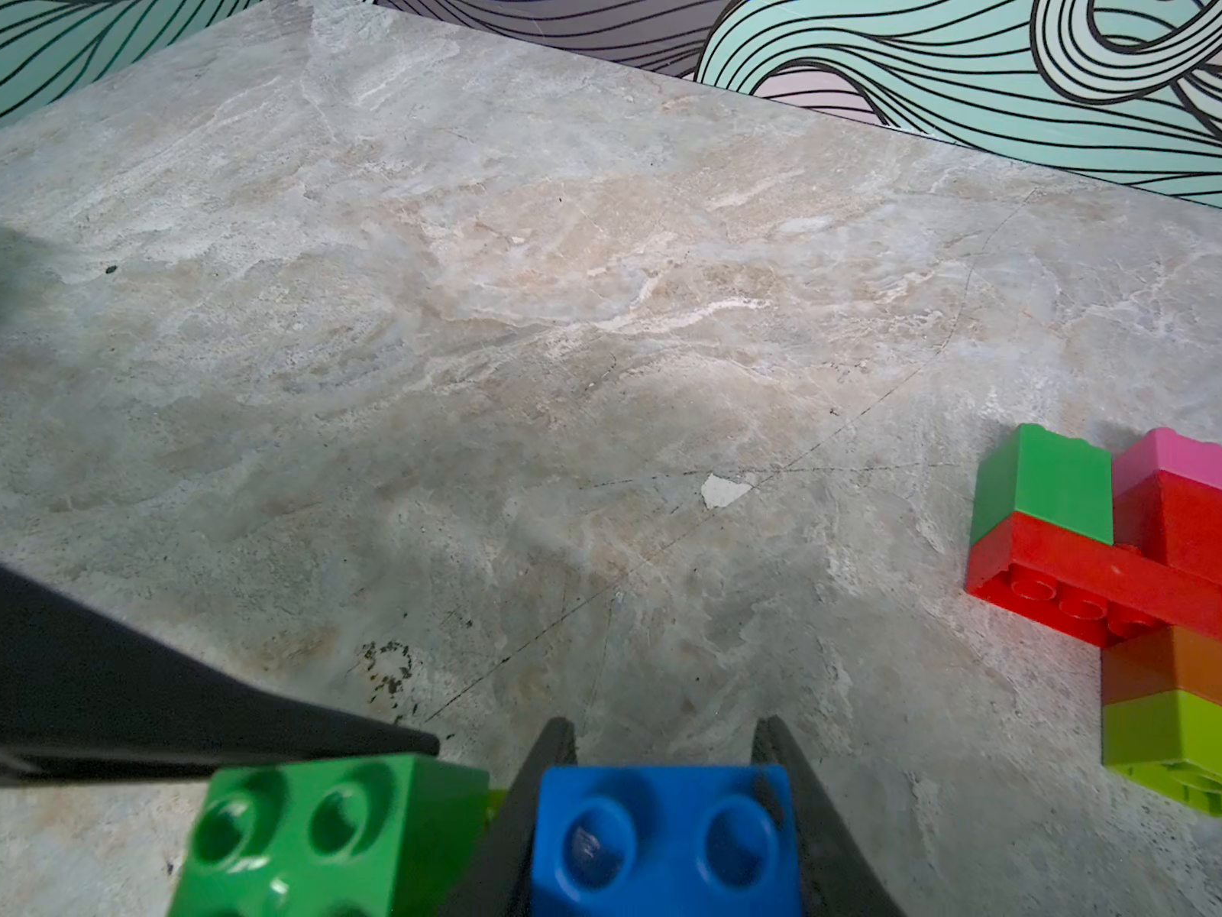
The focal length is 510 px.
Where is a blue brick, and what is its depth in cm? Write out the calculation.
Location: (648, 838)
Opposite edges: (535, 841), (795, 841)
Span in pixels = 795 - 535 = 260 px
Actual span ≈ 3.3 cm
Depth = focal length × actual span / span in pixels = 510 × 3.3 / 260 = 6.5 cm
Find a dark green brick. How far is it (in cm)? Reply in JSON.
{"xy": [1049, 475], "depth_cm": 19.3}
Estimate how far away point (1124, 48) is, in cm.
31.9
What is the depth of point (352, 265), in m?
0.287
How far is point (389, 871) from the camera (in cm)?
6.8
